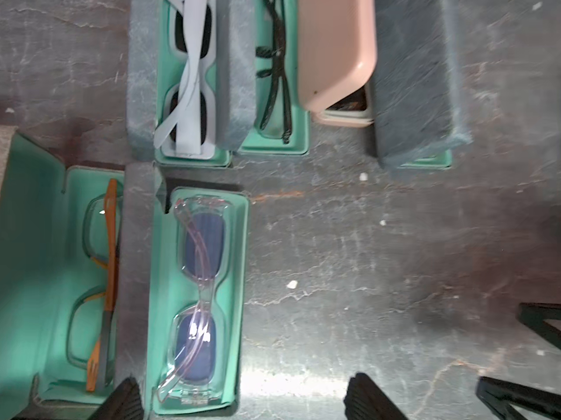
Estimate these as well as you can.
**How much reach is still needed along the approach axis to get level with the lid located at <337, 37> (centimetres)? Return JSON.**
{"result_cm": 18.2}

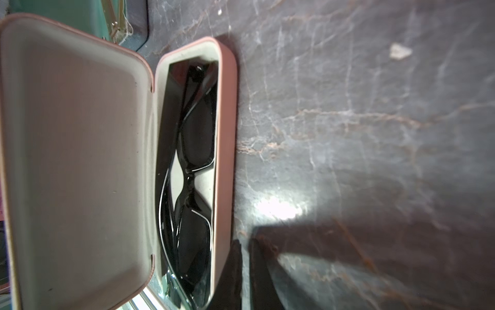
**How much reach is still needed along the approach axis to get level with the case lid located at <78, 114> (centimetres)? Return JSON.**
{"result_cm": 3.4}

